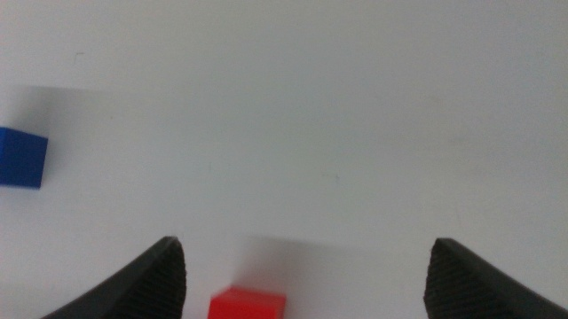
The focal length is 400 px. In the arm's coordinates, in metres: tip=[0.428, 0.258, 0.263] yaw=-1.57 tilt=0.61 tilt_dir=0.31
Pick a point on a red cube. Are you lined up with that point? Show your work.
Red cube: at (240, 304)
Going straight down, the gripper lands at: (349, 255)
Offset right in the picture: about -0.080 m
Offset up in the picture: about -0.036 m
Picture right, in the arm's axes = (cos(yaw), sin(yaw)) = (cos(-1.57), sin(-1.57)) = (0.001, -1.000)
Picture up, in the arm's axes = (-sin(yaw), cos(yaw)) = (1.000, 0.001)
Move = offset right * picture right + offset up * picture up = -0.080 * (0.001, -1.000) + (-0.036) * (1.000, 0.001) = (-0.036, 0.080) m
New position = tip + move = (0.428, 0.258) + (-0.036, 0.080) = (0.392, 0.338) m
Length of the move = sqrt((-0.036)^2 + 0.080^2) = 0.088 m
Lined up (within 0.02 m)? 0.088 >= 0.02, so no
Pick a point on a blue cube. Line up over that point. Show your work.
Blue cube: at (22, 145)
Going straight down, the gripper lands at: (349, 255)
Offset right in the picture: about -0.286 m
Offset up in the picture: about 0.095 m
Picture right, in the arm's axes = (cos(yaw), sin(yaw)) = (cos(-1.57), sin(-1.57)) = (0.001, -1.000)
Picture up, in the arm's axes = (-sin(yaw), cos(yaw)) = (1.000, 0.001)
Move = offset right * picture right + offset up * picture up = -0.286 * (0.001, -1.000) + 0.095 * (1.000, 0.001) = (0.095, 0.286) m
New position = tip + move = (0.428, 0.258) + (0.095, 0.286) = (0.523, 0.544) m
Length of the move = sqrt(0.095^2 + 0.286^2) = 0.301 m
Lined up already (within 0.02 m)? 0.301 >= 0.02, so no
